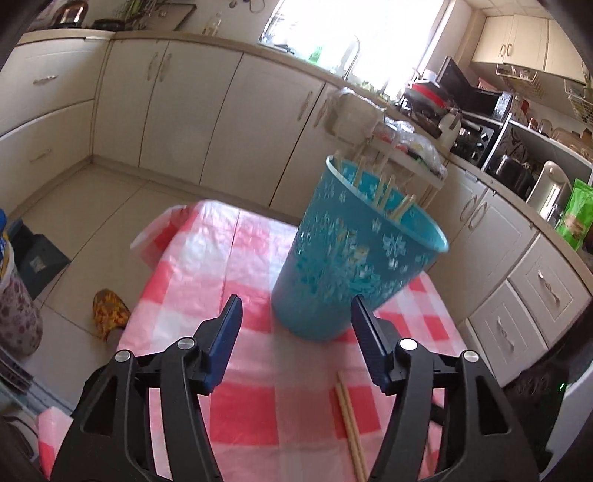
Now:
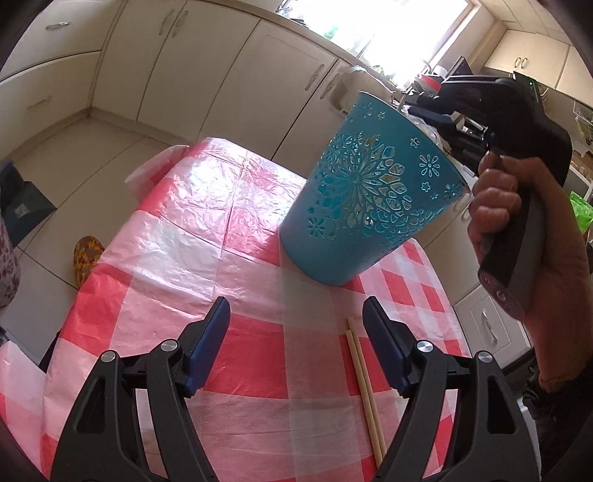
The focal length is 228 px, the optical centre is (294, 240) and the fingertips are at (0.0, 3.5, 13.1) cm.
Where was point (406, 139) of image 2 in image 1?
[366, 224]
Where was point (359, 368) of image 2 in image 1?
[346, 415]
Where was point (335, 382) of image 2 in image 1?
[323, 429]
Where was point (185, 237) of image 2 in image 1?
[185, 319]
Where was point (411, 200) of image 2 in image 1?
[380, 276]
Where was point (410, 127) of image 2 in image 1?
[370, 210]
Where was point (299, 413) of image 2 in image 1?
[289, 456]
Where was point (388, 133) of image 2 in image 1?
[350, 215]
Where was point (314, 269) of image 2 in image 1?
[305, 330]
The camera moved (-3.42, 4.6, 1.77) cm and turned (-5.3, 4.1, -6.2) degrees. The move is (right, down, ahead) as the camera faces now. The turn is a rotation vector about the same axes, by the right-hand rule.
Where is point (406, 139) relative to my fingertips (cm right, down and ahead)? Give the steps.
Same point in image 1: (366, 224)
Lens distortion: too large to triangulate
Estimated depth ≈ 12.7 cm
Right of the camera ≈ 7.3 cm
Down from the camera ≈ -6.7 cm
Offset = (right, down, depth) - fingertips = (7.3, -6.7, 12.7) - (0.0, 3.5, 13.1) = (7.3, -10.2, -0.4) cm
Would the fingertips close on that exact spot? no
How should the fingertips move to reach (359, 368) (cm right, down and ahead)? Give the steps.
Same point in image 1: (346, 415)
Lens distortion: large, but it has little effect on this depth
Corrected for the turn = (346, 415) rotated by (5.3, -4.1, 6.2) degrees = (310, 385)
Parallax in x = 310 - 359 = -49 px
Pixels from centre = 310 - 294 = 16 px
Depth = (focal length * move right - pixels from centre * move ahead) / parallax = (228 * (-3.42) - 16 * 1.77) / (-49) = (-779.76 - 28.32) / (-49) = -808.08 / (-49) = 16.5 cm
Right of the camera ≈ 5.4 cm
Down from the camera ≈ 10.7 cm
Offset = (right, down, depth) - fingertips = (5.4, 10.7, 16.5) - (0.0, 3.5, 13.1) = (5.4, 7.2, 3.4) cm
Would the fingertips close on that exact spot? no
